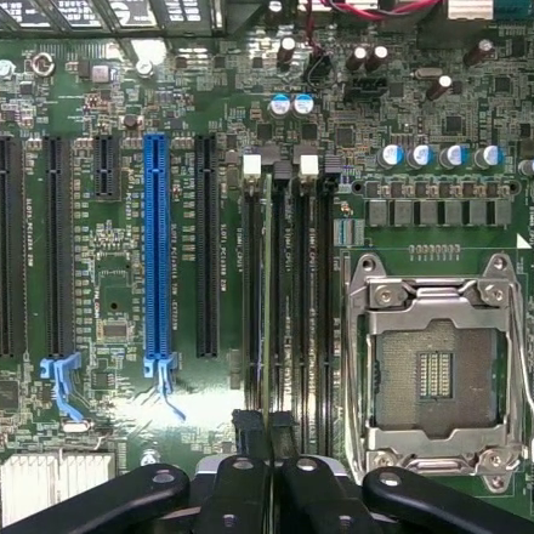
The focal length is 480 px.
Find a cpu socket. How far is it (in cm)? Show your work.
Location: (435, 370)
Edges: (441, 277), (441, 473)
Apparent size = 473 − 277 = 196 px
Physical size ≈ 8.4 cm
Depth = focal length × physical size ÷ apparent size = 480 × 8.4 ÷ 196 = 20.6 cm
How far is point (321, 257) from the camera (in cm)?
20.1
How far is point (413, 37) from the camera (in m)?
0.201
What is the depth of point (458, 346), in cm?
20.2
